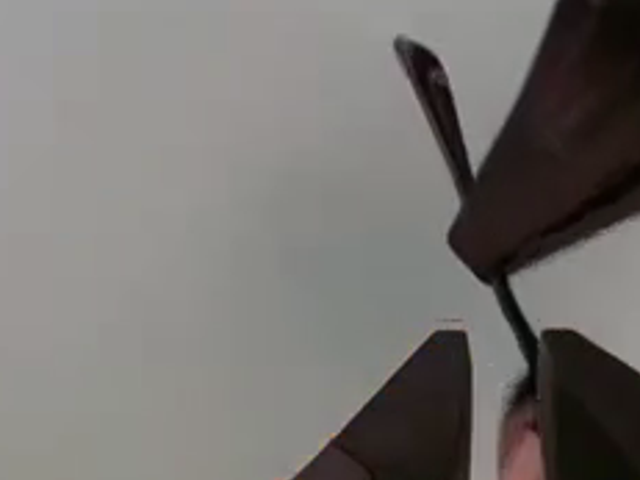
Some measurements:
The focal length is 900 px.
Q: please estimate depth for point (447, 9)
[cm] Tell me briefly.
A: Roughly 36.0 centimeters from the viewpoint.
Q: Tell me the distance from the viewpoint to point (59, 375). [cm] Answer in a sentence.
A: The depth is 25.0 centimeters.
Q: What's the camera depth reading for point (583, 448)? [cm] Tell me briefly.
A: 8.2 centimeters from the camera.
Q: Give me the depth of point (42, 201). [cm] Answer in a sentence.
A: It's roughly 26.1 centimeters from the lens.
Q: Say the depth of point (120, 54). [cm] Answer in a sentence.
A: The camera is 28.5 centimeters from point (120, 54).
